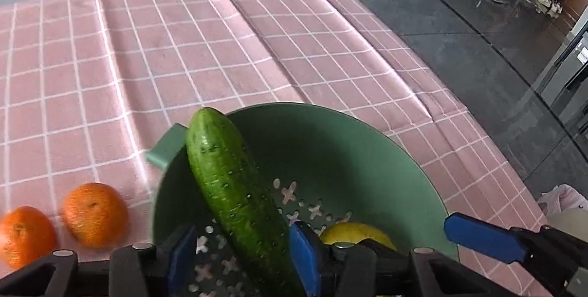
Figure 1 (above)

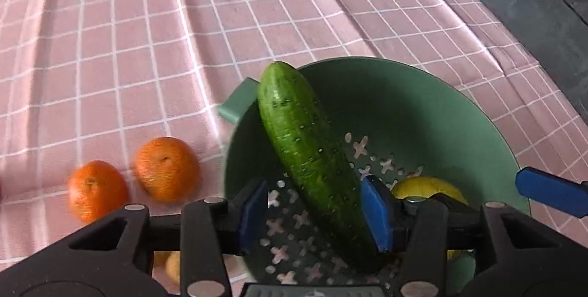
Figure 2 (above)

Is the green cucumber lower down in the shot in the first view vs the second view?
yes
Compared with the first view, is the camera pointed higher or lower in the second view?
lower
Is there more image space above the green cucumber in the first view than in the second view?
yes
